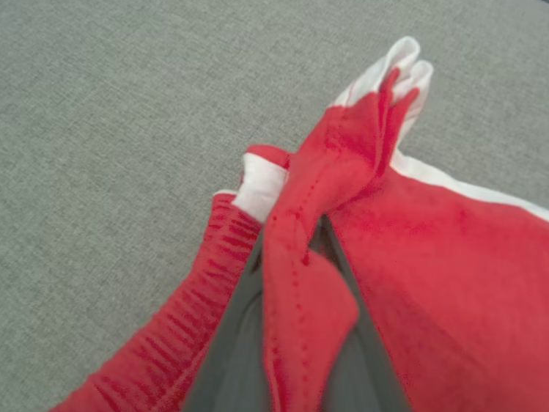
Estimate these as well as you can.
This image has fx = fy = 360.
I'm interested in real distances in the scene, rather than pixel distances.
distance between point (5, 1) and point (435, 173) - 0.24 meters
distance between point (97, 42) and point (167, 256) - 0.12 meters
distance between point (56, 297) and point (203, 56) - 0.12 meters
point (5, 1) range from camera - 0.20 meters
point (435, 173) depth - 0.15 meters
point (167, 256) camera distance - 0.14 meters
closest to lens, point (97, 42) or point (56, 297) - point (56, 297)
